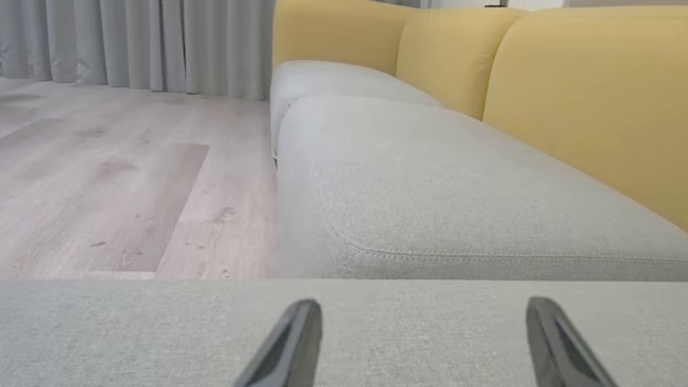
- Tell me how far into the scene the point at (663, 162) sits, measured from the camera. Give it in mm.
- Close to 816 millimetres.
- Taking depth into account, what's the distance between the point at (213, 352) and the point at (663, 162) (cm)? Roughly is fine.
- My estimate is 82 centimetres.
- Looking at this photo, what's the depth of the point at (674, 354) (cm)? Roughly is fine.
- Roughly 28 centimetres.
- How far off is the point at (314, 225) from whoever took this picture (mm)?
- Maybe 646 millimetres.
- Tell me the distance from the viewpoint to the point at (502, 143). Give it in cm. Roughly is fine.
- About 105 centimetres from the camera.
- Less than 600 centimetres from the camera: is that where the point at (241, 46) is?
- yep
